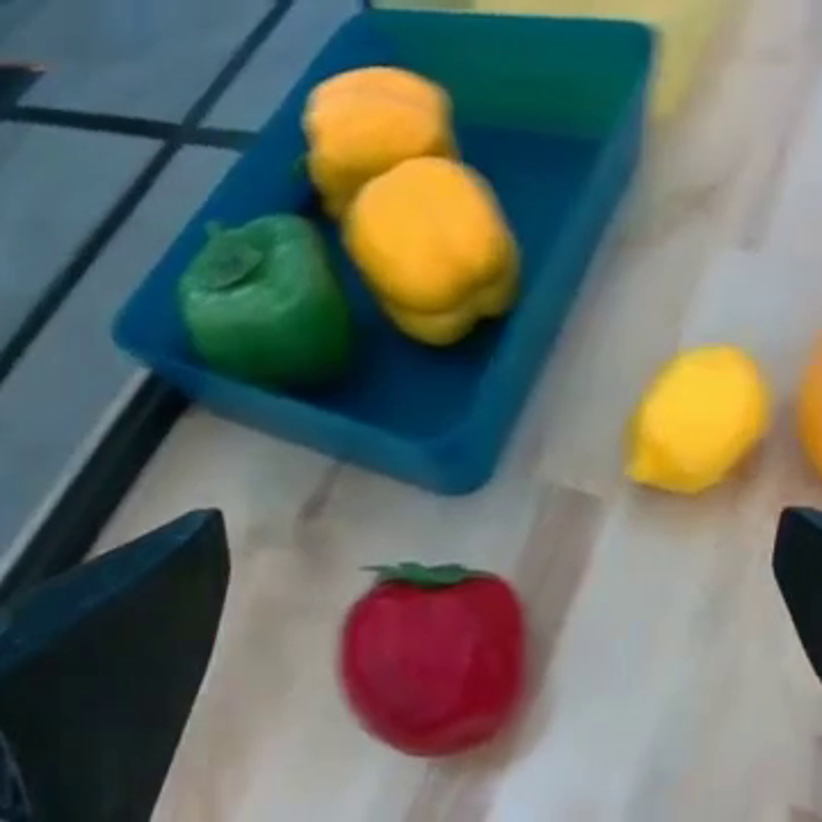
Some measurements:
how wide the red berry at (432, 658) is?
Best guess: 6.2 cm.
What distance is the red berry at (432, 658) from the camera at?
Its depth is about 23.5 cm.
